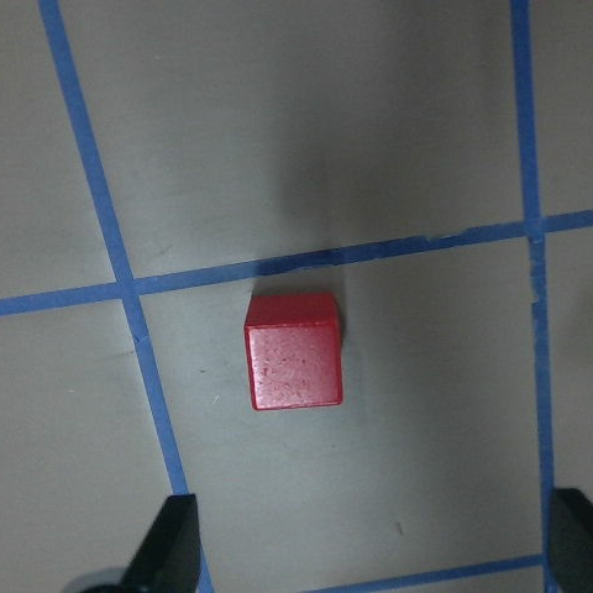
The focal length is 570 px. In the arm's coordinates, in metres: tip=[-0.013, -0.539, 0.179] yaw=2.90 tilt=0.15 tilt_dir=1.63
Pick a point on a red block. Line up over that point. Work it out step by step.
Red block: pixel (292, 330)
Spot straight below the gripper: (337, 344)
Error right in the image ~ -0.023 m
Error up in the image ~ 0.008 m
Image right, in the arm's axes = (cos(yaw), sin(yaw)) = (cos(2.90), sin(2.90)) = (-0.971, 0.239)
Image up, in the arm's axes = (-sin(yaw), cos(yaw)) = (-0.239, -0.971)
Move = error right * image right + error up * image up = -0.023 * (-0.971, 0.239) + 0.008 * (-0.239, -0.971) = (0.020, -0.013) m
New position = tip + move = (-0.013, -0.539) + (0.020, -0.013) = (0.007, -0.552) m
Length of the move = sqrt(0.020**2 + (-0.013)**2) = 0.024 m
Lined up before the move (within 0.02 m)? 0.024 >= 0.02, so no
